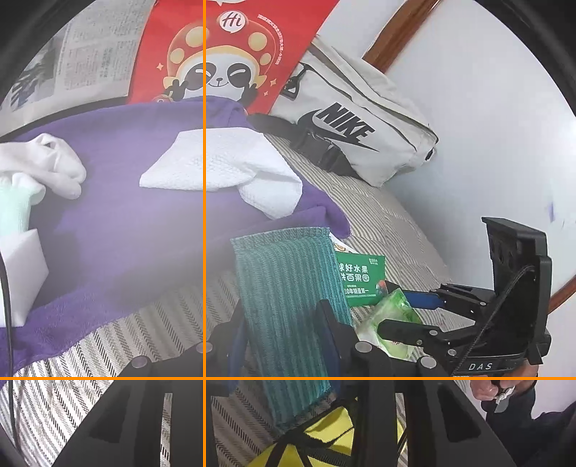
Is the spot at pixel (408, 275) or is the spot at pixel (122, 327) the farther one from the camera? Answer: spot at pixel (408, 275)
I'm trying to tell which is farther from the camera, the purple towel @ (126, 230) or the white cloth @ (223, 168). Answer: white cloth
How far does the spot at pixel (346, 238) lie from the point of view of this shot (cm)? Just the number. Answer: 25.2
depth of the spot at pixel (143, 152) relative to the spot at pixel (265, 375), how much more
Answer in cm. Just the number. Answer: 7.5
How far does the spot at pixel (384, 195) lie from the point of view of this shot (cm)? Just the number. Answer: 40.8
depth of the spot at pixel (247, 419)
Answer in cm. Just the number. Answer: 10.5
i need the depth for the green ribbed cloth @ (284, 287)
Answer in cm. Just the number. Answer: 11.3
